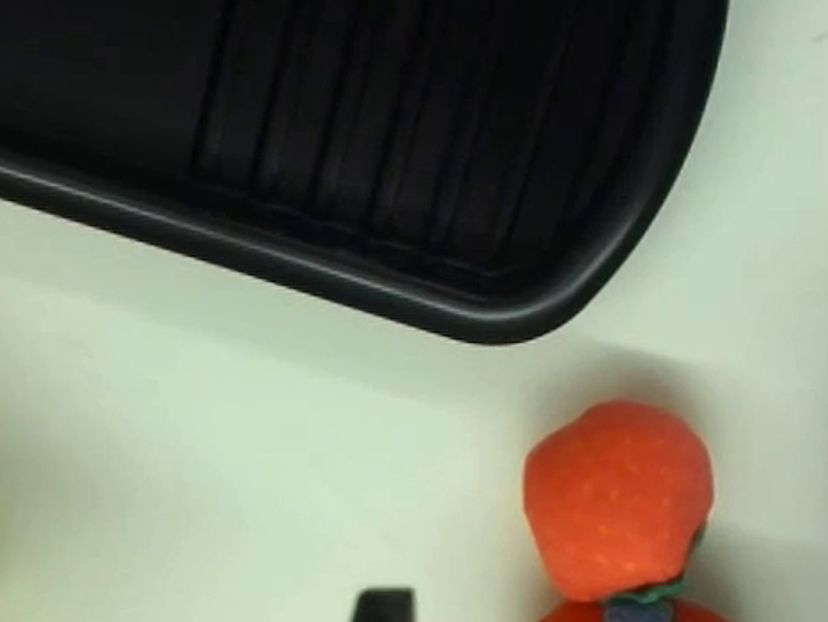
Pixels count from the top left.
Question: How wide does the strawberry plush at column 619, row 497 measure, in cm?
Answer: 5.5 centimeters.

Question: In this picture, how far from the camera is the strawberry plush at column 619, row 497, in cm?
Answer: 34.1 centimeters.

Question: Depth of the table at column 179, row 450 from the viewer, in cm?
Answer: 39.2 centimeters.

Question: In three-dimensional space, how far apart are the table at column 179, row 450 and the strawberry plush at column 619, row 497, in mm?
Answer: 144 millimeters.

